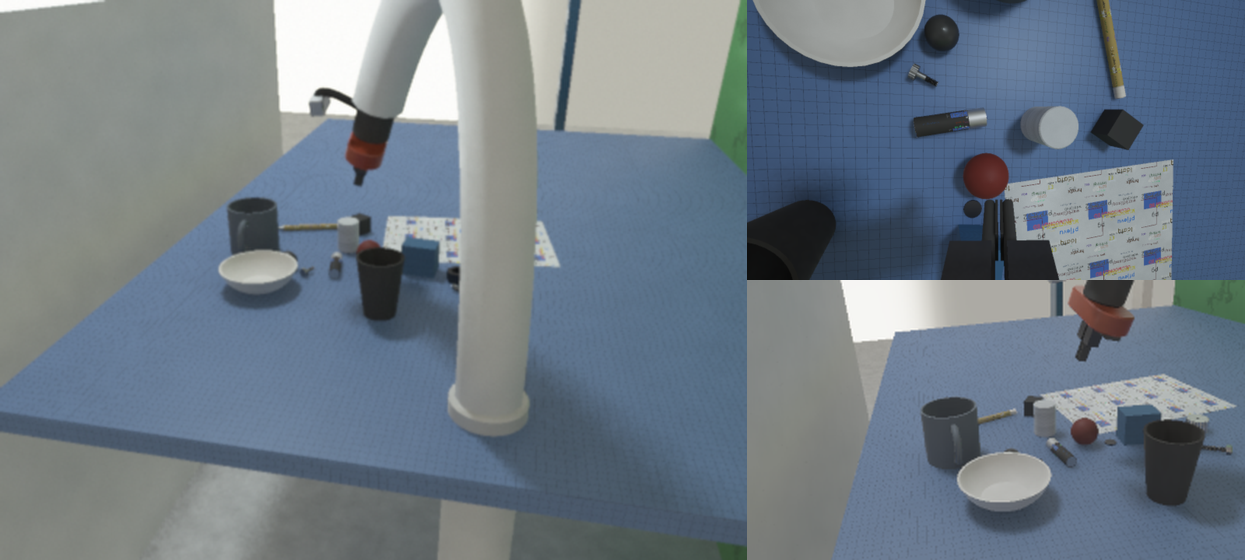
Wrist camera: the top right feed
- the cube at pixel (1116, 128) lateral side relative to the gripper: Right
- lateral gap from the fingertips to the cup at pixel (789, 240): Left by 0.133 metres
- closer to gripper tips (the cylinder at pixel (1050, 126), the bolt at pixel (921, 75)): The cylinder
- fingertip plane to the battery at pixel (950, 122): 0.123 metres
